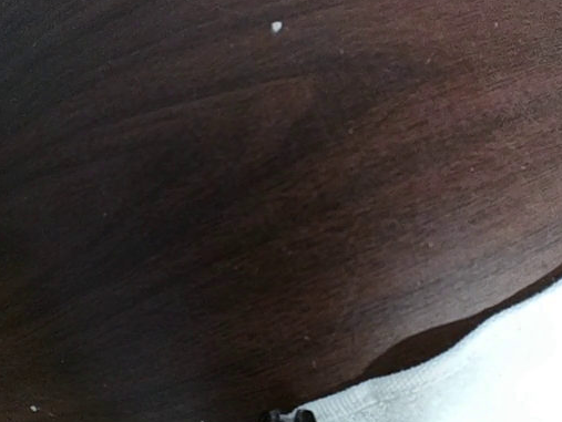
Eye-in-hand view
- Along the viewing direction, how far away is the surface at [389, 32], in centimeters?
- about 8.7 cm
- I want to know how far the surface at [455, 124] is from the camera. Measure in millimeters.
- about 87 mm
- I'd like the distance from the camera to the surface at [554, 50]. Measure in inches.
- about 3.3 in
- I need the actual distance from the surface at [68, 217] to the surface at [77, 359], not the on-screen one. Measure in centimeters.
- about 4.3 cm
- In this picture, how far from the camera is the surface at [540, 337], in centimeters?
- about 8.7 cm
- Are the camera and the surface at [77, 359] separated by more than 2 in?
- yes
